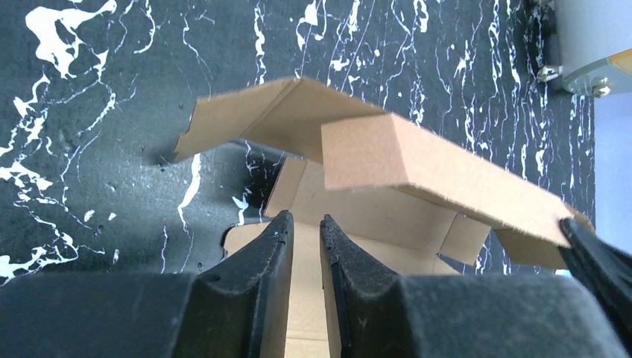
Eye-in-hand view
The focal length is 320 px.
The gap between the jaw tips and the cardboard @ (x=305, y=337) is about 0.151 m.
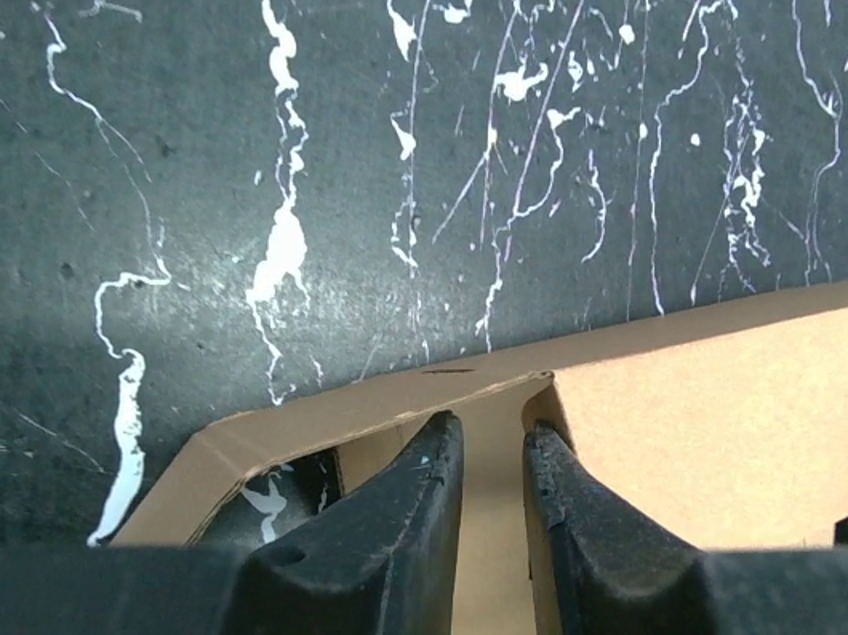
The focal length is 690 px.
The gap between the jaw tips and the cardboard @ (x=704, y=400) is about 0.048 m.
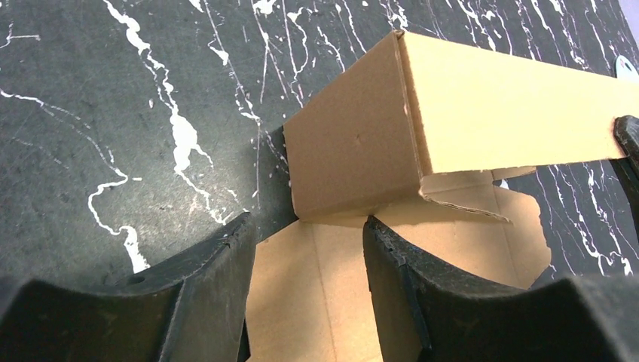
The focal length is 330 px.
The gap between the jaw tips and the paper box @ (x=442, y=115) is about 0.074 m.
